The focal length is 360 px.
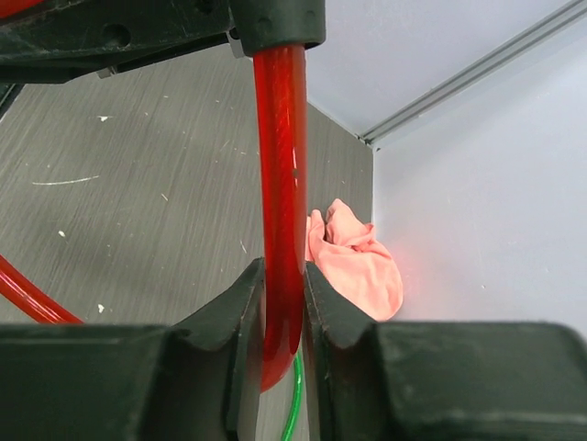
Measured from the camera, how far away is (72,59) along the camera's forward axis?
0.477 ft

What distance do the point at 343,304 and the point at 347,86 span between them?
88.9 cm

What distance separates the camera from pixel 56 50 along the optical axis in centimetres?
12.0

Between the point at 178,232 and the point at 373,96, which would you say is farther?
the point at 373,96

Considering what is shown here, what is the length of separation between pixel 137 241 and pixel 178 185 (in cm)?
11.8

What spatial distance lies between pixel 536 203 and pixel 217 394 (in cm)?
71.1

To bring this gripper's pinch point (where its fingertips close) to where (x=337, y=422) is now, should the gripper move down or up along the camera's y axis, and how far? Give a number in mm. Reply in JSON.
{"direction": "down", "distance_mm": 20}

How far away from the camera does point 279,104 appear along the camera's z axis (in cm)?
9.6

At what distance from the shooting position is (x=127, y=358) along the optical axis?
35 mm

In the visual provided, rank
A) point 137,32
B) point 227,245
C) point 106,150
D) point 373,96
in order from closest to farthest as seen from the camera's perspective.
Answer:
1. point 137,32
2. point 106,150
3. point 227,245
4. point 373,96

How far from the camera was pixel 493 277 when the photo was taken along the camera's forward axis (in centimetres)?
62.5

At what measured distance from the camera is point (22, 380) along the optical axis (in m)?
0.03

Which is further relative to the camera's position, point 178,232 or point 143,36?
point 178,232

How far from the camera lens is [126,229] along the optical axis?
1.664 feet

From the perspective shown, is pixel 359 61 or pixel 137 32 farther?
pixel 359 61

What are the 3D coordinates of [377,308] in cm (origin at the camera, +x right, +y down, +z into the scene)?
(17.0, 16.0, 68.9)

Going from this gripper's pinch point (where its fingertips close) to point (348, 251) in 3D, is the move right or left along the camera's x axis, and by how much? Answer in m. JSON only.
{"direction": "right", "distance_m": 0.113}

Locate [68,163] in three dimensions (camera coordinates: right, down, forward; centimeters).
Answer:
(-30.0, -8.2, 48.6)

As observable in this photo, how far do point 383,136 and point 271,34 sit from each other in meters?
0.96

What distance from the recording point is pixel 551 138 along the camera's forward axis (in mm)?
638

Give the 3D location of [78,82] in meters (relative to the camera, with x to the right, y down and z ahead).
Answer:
(-0.313, -0.211, 0.530)

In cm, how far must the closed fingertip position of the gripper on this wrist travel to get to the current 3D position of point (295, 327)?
3.5

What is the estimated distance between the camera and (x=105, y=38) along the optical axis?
0.12 meters

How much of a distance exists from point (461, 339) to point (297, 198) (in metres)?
0.07

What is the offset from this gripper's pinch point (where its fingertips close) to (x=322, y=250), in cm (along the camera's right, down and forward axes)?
(6.4, 2.9, 50.9)

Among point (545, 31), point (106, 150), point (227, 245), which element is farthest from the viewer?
point (545, 31)

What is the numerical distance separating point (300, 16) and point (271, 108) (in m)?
0.03
